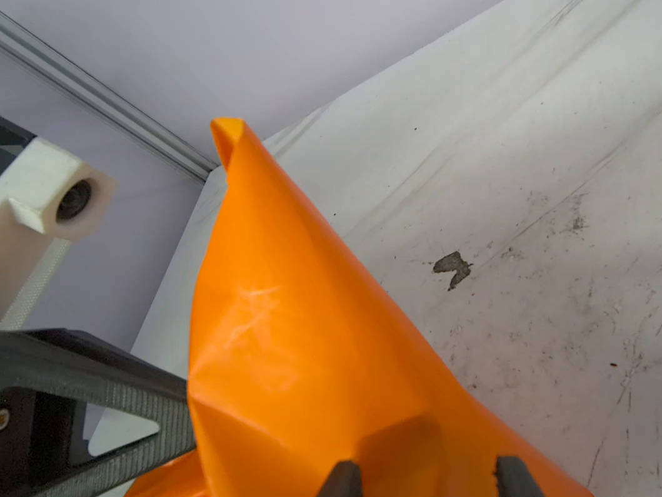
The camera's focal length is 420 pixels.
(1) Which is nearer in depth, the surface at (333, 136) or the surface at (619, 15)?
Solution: surface at (619, 15)
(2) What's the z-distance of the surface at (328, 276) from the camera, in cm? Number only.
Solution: 10.8
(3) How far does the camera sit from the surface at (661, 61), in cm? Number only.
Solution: 22.8
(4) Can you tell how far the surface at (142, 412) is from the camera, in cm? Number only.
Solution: 17.6
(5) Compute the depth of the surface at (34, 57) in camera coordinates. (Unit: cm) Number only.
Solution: 67.0
